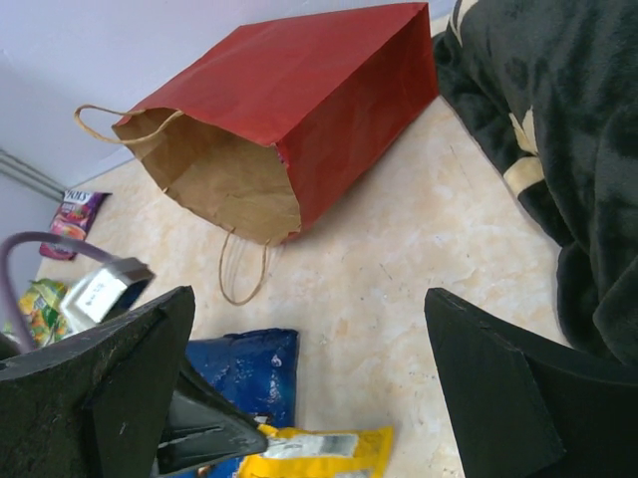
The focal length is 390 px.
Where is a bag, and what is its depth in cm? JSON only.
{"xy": [255, 138], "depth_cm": 31.8}
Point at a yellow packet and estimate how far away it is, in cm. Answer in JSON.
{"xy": [297, 453], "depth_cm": 29.9}
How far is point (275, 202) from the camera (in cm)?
53.4
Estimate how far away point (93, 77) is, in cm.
68.0
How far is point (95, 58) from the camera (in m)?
0.650
